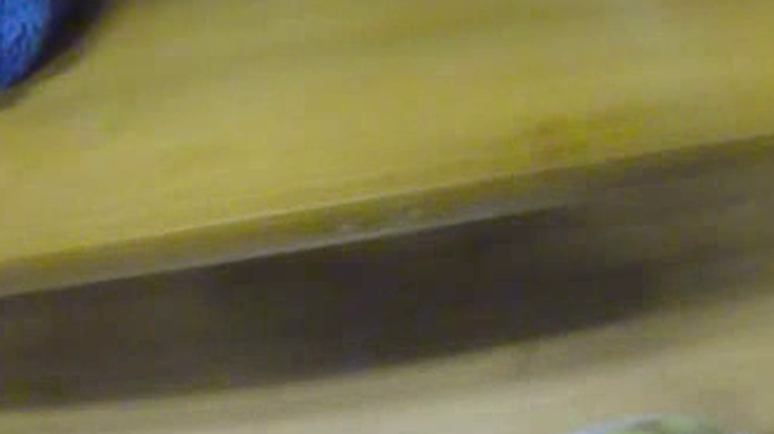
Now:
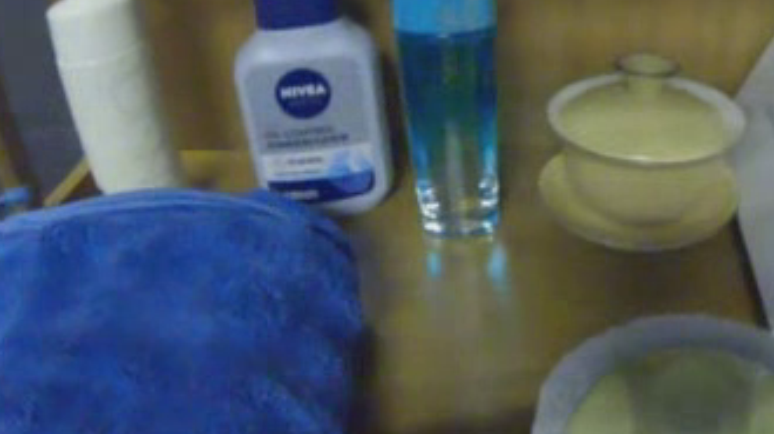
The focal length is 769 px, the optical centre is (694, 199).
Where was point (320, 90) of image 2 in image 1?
out of view
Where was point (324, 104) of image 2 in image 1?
out of view
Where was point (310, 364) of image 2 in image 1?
out of view
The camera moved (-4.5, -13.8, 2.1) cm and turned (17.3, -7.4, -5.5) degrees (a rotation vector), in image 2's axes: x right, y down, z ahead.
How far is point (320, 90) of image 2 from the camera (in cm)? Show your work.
In image 1: out of view, so can't triangulate
Depth ≈ 28.7 cm
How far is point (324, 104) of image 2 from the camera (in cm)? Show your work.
In image 1: out of view, so can't triangulate
Depth ≈ 29.1 cm
